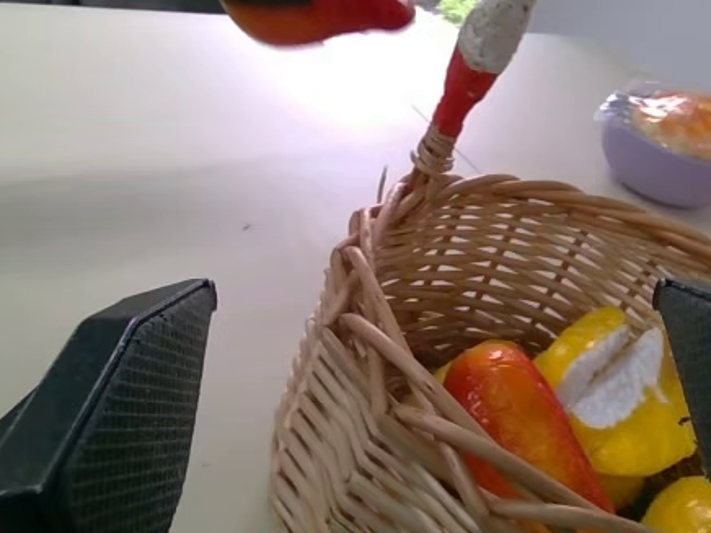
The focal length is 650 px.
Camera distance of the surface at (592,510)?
about 13.8 cm
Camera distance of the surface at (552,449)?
about 20.5 cm
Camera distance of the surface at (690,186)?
about 49.5 cm
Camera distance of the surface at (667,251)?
about 27.4 cm
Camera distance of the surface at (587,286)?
about 29.4 cm
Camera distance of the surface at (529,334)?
about 30.5 cm
